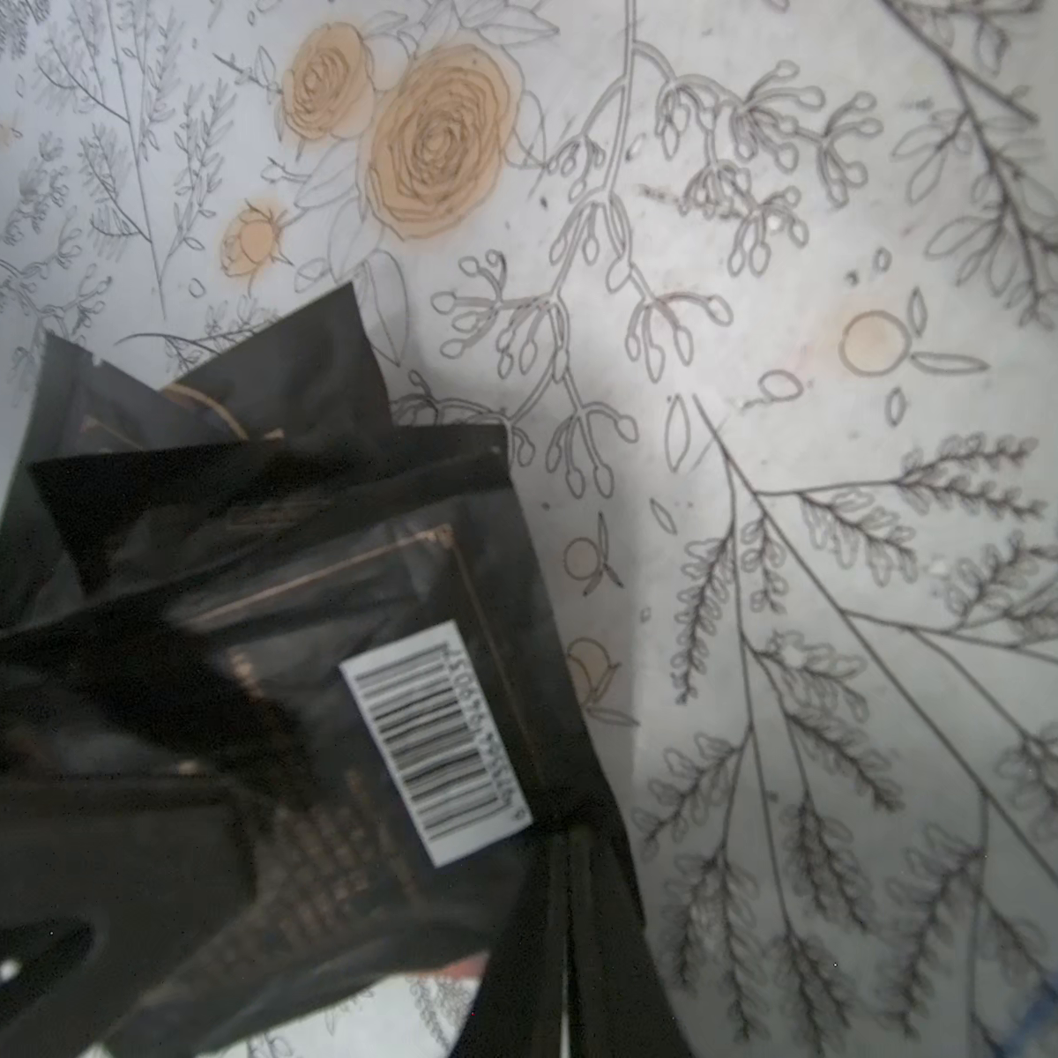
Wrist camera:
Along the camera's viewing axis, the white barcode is 4 in out.
